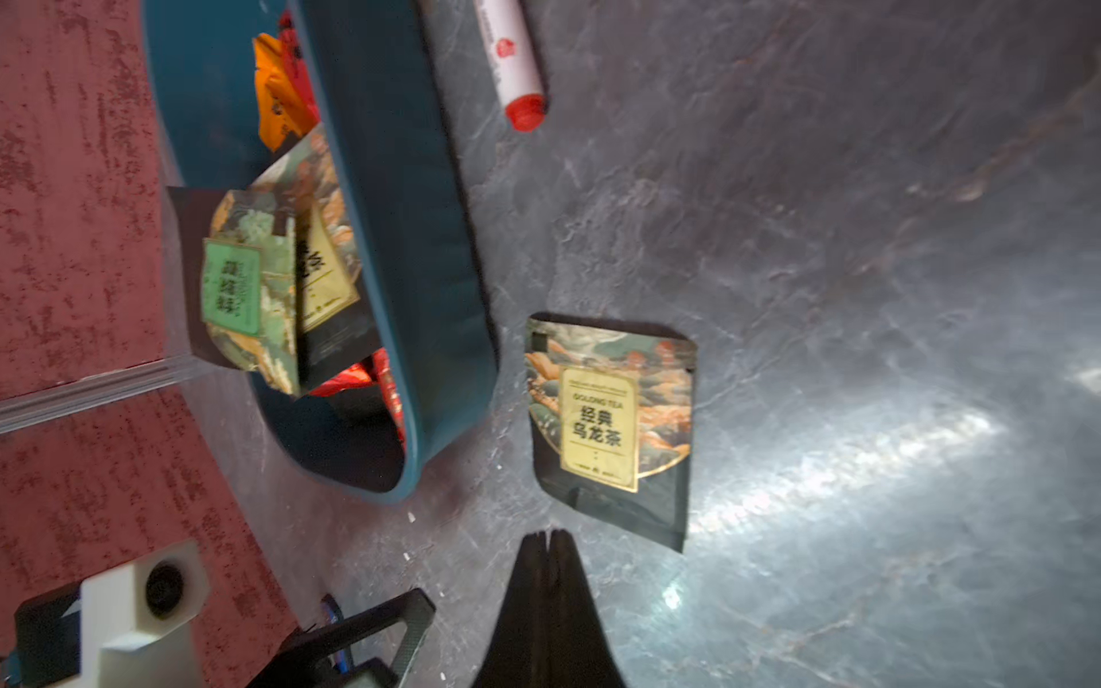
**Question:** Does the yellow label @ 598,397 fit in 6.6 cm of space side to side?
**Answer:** Yes.

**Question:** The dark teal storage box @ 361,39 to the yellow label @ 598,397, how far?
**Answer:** 16 cm.

